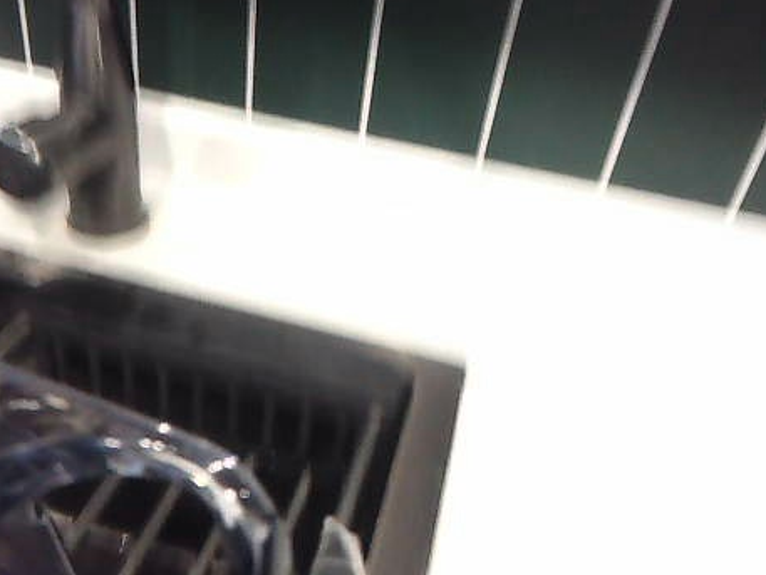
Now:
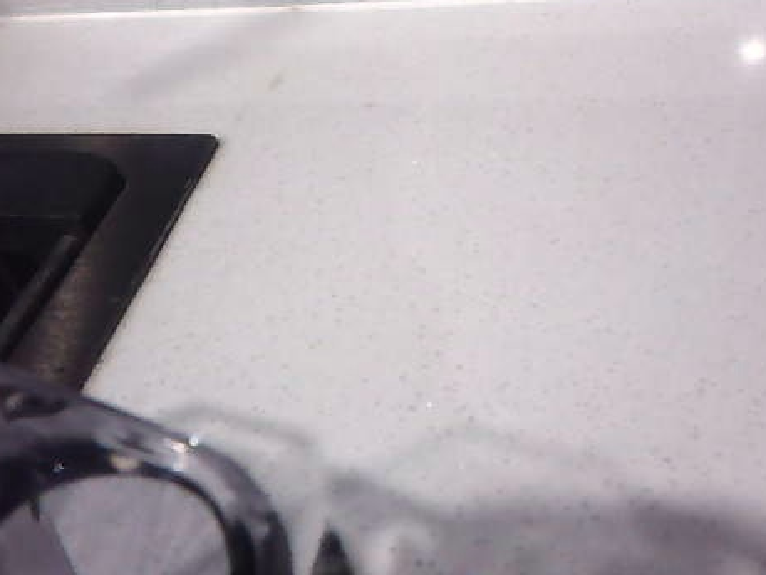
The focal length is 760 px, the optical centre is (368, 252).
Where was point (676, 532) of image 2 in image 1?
out of view
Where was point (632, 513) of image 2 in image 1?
out of view
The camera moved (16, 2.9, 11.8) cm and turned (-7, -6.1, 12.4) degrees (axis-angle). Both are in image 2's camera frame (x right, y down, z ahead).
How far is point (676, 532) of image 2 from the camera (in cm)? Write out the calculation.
Match in image 1: out of view, so can't triangulate
Depth by eye ≈ 15.6 cm
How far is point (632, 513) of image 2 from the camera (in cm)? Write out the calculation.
Match in image 1: out of view, so can't triangulate
Depth by eye ≈ 16.0 cm
